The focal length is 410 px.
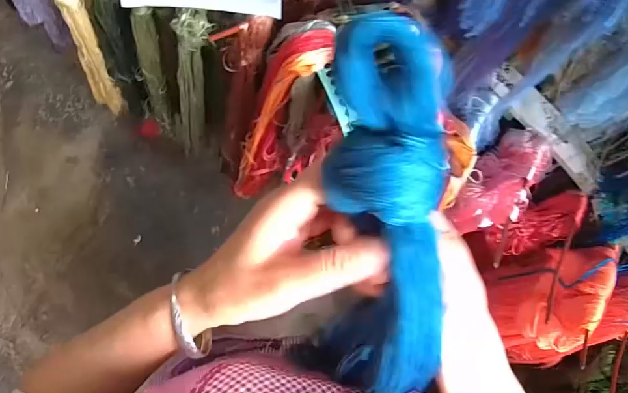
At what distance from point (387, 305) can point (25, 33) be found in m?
1.94

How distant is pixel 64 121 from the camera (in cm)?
129.5

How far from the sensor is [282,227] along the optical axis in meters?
0.23

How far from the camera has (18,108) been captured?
4.113ft

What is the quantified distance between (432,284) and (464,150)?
0.24 meters

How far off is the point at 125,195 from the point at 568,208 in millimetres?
1294

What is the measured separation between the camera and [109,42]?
66.7 centimetres

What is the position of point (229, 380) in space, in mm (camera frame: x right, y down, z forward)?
(-51, 119, 238)

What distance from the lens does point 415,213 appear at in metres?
0.20

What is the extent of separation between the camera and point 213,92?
2.426 ft

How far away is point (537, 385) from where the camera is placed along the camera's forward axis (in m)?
0.67

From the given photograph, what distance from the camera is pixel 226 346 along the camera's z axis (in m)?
0.49

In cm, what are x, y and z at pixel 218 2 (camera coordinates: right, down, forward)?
(-11.0, -25.1, 46.8)

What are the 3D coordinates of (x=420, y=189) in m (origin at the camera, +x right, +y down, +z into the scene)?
(0.052, -0.004, 0.194)

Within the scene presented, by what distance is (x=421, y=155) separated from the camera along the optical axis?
0.19m
